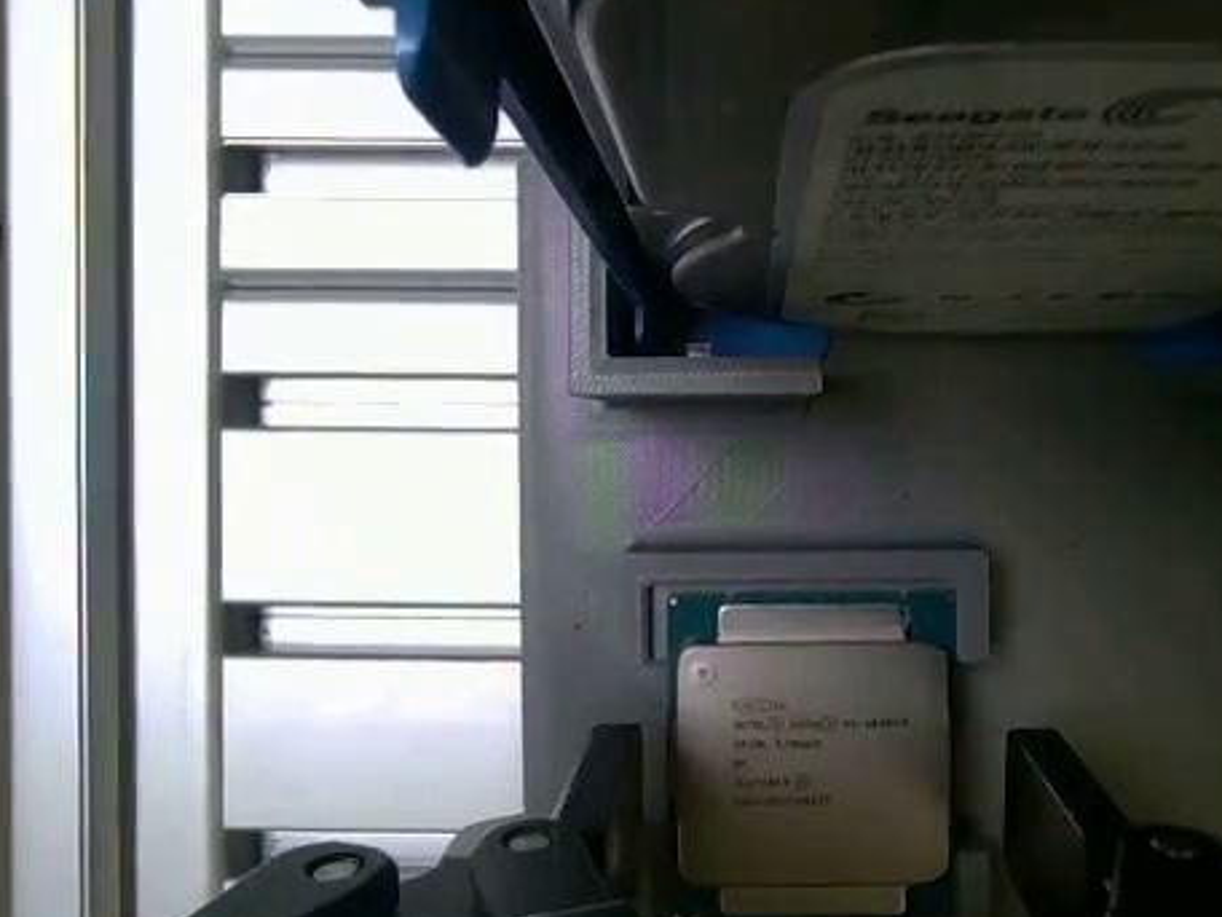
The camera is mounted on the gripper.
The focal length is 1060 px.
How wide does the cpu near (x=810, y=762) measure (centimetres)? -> 4.2 centimetres
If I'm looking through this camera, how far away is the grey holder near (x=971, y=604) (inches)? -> 6.4 inches
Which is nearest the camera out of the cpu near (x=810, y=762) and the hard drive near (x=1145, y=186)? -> The hard drive
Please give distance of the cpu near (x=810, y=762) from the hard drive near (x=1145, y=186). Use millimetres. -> 109 millimetres
